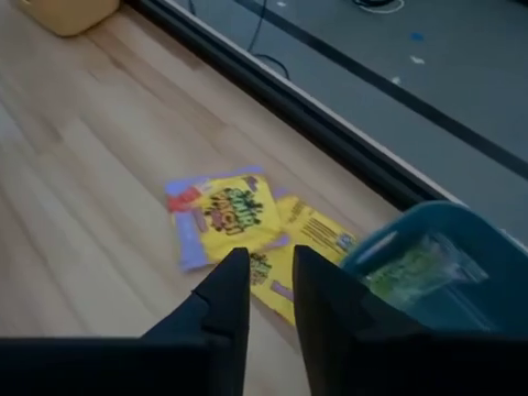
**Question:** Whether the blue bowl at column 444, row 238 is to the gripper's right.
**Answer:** yes

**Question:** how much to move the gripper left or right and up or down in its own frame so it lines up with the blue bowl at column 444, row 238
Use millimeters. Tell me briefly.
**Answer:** Move 117 mm right and 40 mm down.

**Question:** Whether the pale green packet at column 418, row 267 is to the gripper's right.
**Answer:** yes

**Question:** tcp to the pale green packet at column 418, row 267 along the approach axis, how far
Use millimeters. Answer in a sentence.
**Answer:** To be level with the pale green packet at column 418, row 267, the gripper must still advance 82 mm.

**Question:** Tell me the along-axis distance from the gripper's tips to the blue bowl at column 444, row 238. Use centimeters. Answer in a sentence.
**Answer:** To be level with the blue bowl at column 444, row 238, the gripper must still advance 9.4 cm.

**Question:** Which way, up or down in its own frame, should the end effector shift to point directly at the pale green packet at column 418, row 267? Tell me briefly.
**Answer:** Shift down.

